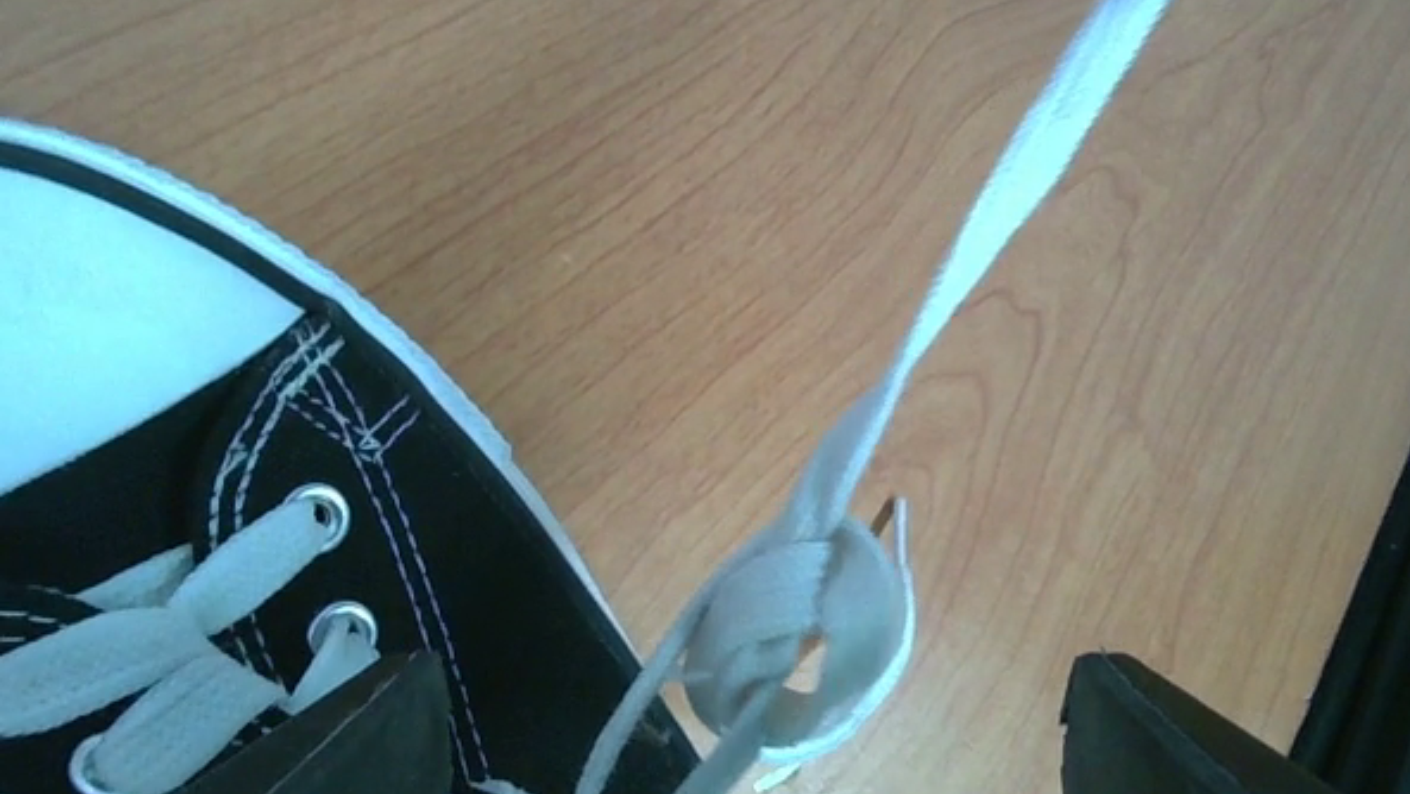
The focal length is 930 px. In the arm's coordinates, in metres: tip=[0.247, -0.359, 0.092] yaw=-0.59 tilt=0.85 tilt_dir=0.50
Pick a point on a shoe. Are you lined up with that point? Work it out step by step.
Shoe: at (255, 502)
Going straight down, the gripper lands at: (590, 693)
Gap right in the image ≈ -0.050 m
Gap up in the image ≈ 0.024 m
Image right, in the arm's axes = (cos(yaw), sin(yaw)) = (cos(-0.59), sin(-0.59)) = (0.831, -0.556)
Image up, in the arm's axes = (-sin(yaw), cos(yaw)) = (0.556, 0.831)
Move = gap right · image right + gap up · image up = -0.050 · (0.831, -0.556) + 0.024 · (0.556, 0.831) = (-0.028, 0.048) m
Goal = tip + move = (0.247, -0.359) + (-0.028, 0.048) = (0.219, -0.311) m
Distance to move = √((-0.028)² + 0.048²) = 0.056 m
Lined up (within 0.02 m)? 0.056 ≥ 0.02, so no
